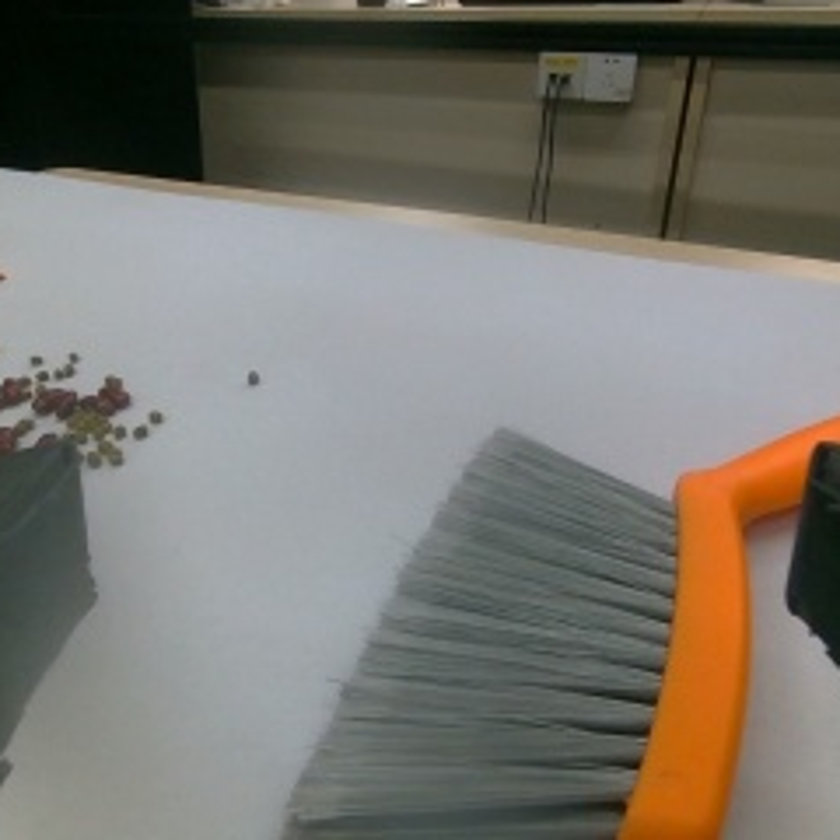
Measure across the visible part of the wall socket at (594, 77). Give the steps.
Actual span ≈ 16.7 cm
Edge pixels: (537, 77), (631, 77)
Apparent span = 631 - 537 = 94 px
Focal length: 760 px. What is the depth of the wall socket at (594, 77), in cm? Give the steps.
Depth = focal length × actual span / apparent span = 760 × 16.7 / 94 = 135.0 cm
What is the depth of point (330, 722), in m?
0.17
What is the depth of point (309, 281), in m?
0.40
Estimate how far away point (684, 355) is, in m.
0.31
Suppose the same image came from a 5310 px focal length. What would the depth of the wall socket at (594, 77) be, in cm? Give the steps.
Depth = focal length × actual span / apparent span = 5310 × 16.7 / 94 = 943.4 cm
